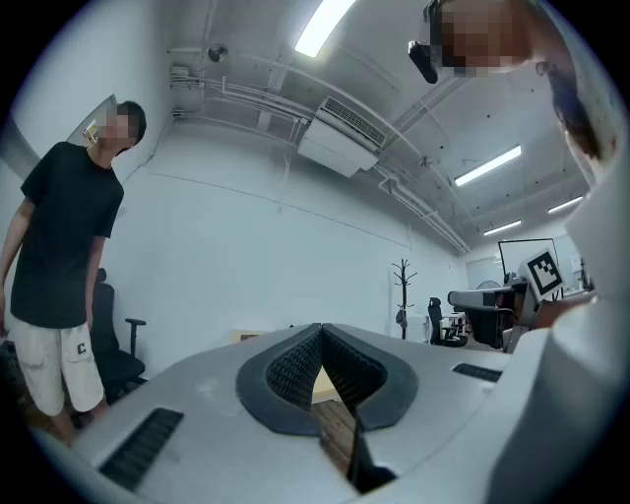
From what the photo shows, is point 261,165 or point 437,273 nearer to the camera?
point 261,165

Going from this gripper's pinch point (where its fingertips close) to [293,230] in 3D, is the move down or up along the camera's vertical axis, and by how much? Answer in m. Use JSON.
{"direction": "up", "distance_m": 0.283}

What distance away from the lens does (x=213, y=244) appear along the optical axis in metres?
1.195

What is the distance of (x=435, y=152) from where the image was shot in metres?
1.916

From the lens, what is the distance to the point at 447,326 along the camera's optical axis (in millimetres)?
1896

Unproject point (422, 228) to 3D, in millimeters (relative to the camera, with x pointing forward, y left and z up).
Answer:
(3281, -2659, 575)

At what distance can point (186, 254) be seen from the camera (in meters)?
1.061

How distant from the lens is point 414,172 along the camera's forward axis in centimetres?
249.5

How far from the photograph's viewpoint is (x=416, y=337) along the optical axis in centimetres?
186.2

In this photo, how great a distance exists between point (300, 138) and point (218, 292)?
6.899 feet

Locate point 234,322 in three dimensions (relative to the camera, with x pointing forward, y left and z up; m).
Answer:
(1.133, 0.723, -0.621)

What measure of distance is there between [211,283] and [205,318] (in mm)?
310

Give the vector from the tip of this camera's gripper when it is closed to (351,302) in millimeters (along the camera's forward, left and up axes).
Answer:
(1639, -416, -576)

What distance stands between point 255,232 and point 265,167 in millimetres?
855

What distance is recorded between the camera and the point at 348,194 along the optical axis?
219.9 centimetres

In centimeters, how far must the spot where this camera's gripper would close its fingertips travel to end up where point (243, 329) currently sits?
138.7

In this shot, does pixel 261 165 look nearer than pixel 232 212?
No

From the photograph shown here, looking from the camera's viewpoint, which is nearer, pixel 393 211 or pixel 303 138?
pixel 303 138

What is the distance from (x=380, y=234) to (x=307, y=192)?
135.3 cm

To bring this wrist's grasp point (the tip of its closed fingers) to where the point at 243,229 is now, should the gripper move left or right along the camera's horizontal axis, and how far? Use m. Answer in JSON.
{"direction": "left", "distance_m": 0.729}

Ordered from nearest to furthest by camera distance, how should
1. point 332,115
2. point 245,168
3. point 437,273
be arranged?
point 332,115 < point 245,168 < point 437,273

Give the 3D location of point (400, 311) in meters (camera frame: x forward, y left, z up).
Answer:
(1.849, -1.160, -0.843)

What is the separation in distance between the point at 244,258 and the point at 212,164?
1132mm

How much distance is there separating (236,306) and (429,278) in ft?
12.121

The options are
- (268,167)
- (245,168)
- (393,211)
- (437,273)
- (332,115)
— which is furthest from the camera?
(437,273)

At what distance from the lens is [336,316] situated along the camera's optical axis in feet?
5.268

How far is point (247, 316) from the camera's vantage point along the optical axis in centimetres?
119.7
